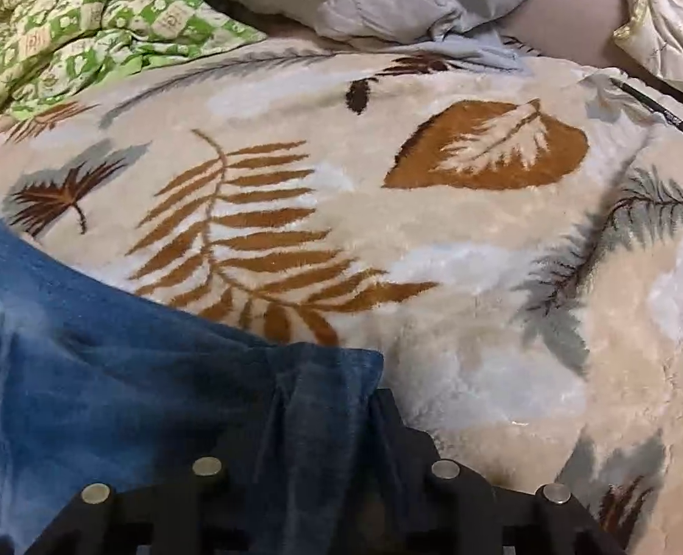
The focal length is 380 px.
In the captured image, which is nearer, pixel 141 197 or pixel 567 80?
pixel 141 197

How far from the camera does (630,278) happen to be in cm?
13.6

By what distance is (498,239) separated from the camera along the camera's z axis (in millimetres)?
175

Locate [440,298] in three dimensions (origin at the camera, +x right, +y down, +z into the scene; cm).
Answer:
(4.0, 0.8, 14.8)

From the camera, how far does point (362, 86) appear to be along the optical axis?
26.2 centimetres

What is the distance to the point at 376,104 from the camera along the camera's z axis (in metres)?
0.250

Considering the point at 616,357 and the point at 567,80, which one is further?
the point at 567,80

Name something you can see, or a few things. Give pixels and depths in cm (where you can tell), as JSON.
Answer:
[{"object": "green patterned cloth", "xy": [72, 21], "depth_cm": 29.6}, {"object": "black pen", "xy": [669, 115]}]

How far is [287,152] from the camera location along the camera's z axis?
0.221 metres

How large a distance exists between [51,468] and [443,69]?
0.378 metres

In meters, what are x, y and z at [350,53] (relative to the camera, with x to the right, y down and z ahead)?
(0.010, -0.213, 0.311)

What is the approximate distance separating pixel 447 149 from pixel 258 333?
6.29 inches

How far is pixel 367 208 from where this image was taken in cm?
19.0

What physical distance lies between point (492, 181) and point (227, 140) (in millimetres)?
171

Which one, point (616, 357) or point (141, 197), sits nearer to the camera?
point (616, 357)

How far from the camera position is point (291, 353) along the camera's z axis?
0.387 ft

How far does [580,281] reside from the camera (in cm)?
13.8

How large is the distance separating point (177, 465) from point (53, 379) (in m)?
0.050
